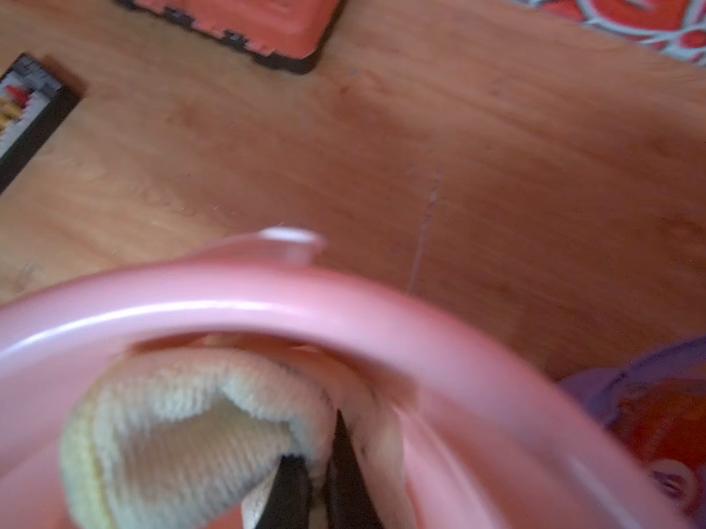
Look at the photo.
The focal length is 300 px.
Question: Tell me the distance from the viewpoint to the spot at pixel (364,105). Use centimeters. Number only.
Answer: 29.0

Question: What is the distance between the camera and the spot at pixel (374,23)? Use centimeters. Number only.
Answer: 30.5

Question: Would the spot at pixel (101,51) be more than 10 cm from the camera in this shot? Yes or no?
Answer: Yes.

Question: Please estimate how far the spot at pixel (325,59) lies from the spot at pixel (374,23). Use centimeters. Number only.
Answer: 6.3

